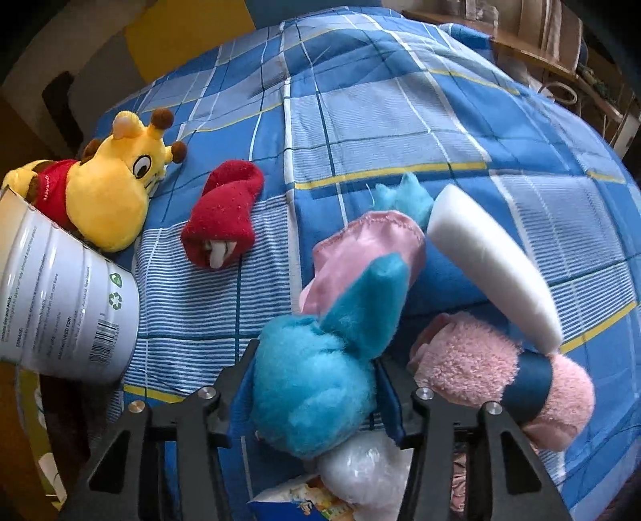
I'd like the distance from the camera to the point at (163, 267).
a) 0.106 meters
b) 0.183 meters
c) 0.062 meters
b

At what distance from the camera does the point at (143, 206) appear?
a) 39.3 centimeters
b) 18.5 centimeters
b

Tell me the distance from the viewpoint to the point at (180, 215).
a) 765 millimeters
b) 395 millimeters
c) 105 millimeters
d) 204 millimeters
d

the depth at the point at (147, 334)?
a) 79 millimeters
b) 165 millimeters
b

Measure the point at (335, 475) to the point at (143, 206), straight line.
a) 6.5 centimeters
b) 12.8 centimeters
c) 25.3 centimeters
c

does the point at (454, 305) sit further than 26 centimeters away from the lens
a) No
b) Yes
a

